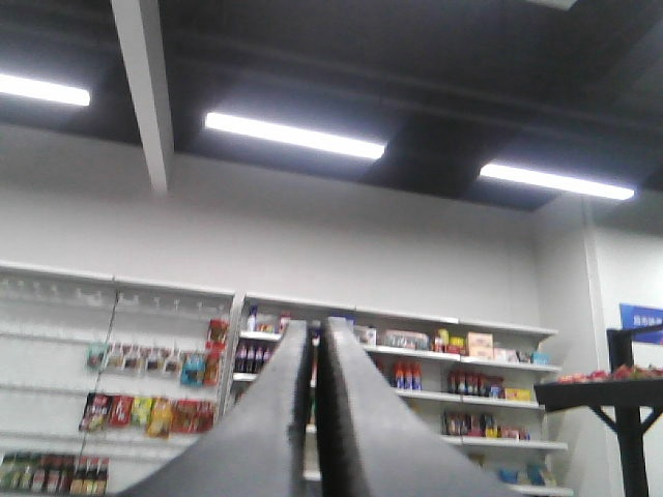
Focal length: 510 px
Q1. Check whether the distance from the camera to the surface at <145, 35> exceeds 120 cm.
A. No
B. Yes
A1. B

